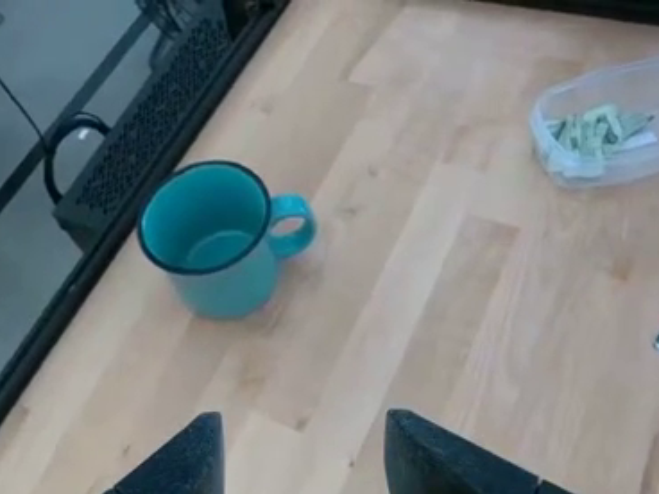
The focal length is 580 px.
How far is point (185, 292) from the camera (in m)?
0.495
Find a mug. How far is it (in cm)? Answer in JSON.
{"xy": [212, 238], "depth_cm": 53.8}
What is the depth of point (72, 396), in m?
0.526
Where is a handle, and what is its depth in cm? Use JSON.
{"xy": [287, 204], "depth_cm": 48.2}
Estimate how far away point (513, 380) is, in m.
0.462
